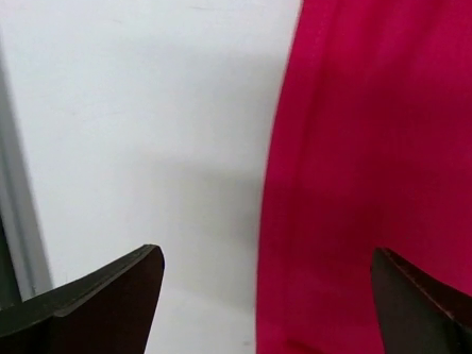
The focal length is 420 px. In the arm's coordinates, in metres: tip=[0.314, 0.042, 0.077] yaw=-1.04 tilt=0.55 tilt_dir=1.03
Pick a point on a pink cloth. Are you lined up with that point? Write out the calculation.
Pink cloth: at (451, 120)
Where the gripper would land: (305, 195)
Gap right in the image ≈ 0.061 m
Gap up in the image ≈ 0.041 m
Image right, in the arm's axes = (cos(yaw), sin(yaw)) = (cos(-1.04), sin(-1.04)) = (0.506, -0.862)
Image up, in the arm's axes = (-sin(yaw), cos(yaw)) = (0.862, 0.506)
Move = gap right * image right + gap up * image up = 0.061 * (0.506, -0.862) + 0.041 * (0.862, 0.506) = (0.066, -0.032) m
Goal = tip + move = (0.314, 0.042) + (0.066, -0.032) = (0.380, 0.010) m
Length of the move = sqrt(0.066^2 + (-0.032)^2) = 0.073 m
Lined up (within 0.02 m)? 0.073 >= 0.02, so no
